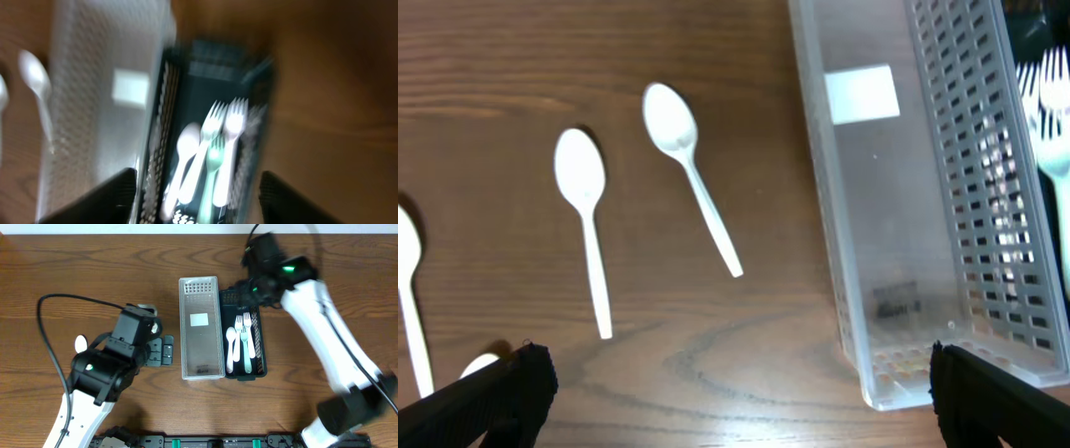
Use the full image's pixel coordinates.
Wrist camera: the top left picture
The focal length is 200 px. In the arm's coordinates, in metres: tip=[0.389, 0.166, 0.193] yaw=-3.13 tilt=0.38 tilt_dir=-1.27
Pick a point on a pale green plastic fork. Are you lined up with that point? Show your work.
Pale green plastic fork: at (214, 163)
Going straight down, the gripper lands at: (213, 126)
Error right in the picture ≈ 0.000 m
Error up in the picture ≈ -0.053 m
Picture right, in the arm's axes = (cos(yaw), sin(yaw)) = (cos(-3.13), sin(-3.13)) = (-1.000, -0.012)
Picture up, in the arm's axes = (-sin(yaw), cos(yaw)) = (0.012, -1.000)
Move = error right · picture right + error up · picture up = 0.000 · (-1.000, -0.012) + (-0.053) · (0.012, -1.000) = (-0.001, 0.053) m
Target = tip + move = (0.389, 0.166) + (-0.001, 0.053) = (0.388, 0.219) m
Distance to move = √((-0.001)² + 0.053²) = 0.053 m
Lined up (within 0.02 m)? 0.053 ≥ 0.02, so no
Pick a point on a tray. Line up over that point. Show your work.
Tray: at (162, 106)
Going straight down, the gripper lands at: (213, 126)
Error right in the picture ≈ -0.061 m
Error up in the picture ≈ 0.031 m
Picture right, in the arm's axes = (cos(yaw), sin(yaw)) = (cos(-3.13), sin(-3.13)) = (-1.000, -0.012)
Picture up, in the arm's axes = (-sin(yaw), cos(yaw)) = (0.012, -1.000)
Move = error right · picture right + error up · picture up = -0.061 · (-1.000, -0.012) + 0.031 · (0.012, -1.000) = (0.061, -0.030) m
Target = tip + move = (0.389, 0.166) + (0.061, -0.030) = (0.450, 0.136) m
Distance to move = √(0.061² + (-0.030)²) = 0.068 m
Lined up already (within 0.02 m)? 0.068 ≥ 0.02, so no
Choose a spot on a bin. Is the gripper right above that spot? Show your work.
Bin: at (99, 93)
Going straight down, the gripper lands at: (213, 126)
Error right in the picture ≈ -0.183 m
Error up in the picture ≈ 0.048 m
Picture right, in the arm's axes = (cos(yaw), sin(yaw)) = (cos(-3.13), sin(-3.13)) = (-1.000, -0.012)
Picture up, in the arm's axes = (-sin(yaw), cos(yaw)) = (0.012, -1.000)
Move = error right · picture right + error up · picture up = -0.183 · (-1.000, -0.012) + 0.048 · (0.012, -1.000) = (0.184, -0.046) m
Target = tip + move = (0.389, 0.166) + (0.184, -0.046) = (0.573, 0.120) m
Distance to move = √(0.184² + (-0.046)²) = 0.190 m
Lined up (within 0.02 m)? 0.190 ≥ 0.02, so no
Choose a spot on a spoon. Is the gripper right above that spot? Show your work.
Spoon: at (185, 146)
Going straight down, the gripper lands at: (213, 126)
Error right in the picture ≈ -0.041 m
Error up in the picture ≈ -0.030 m
Picture right, in the arm's axes = (cos(yaw), sin(yaw)) = (cos(-3.13), sin(-3.13)) = (-1.000, -0.012)
Picture up, in the arm's axes = (-sin(yaw), cos(yaw)) = (0.012, -1.000)
Move = error right · picture right + error up · picture up = -0.041 · (-1.000, -0.012) + (-0.030) · (0.012, -1.000) = (0.041, 0.030) m
Target = tip + move = (0.389, 0.166) + (0.041, 0.030) = (0.430, 0.196) m
Distance to move = √(0.041² + 0.030²) = 0.051 m
Lined up (within 0.02 m)? 0.051 ≥ 0.02, so no
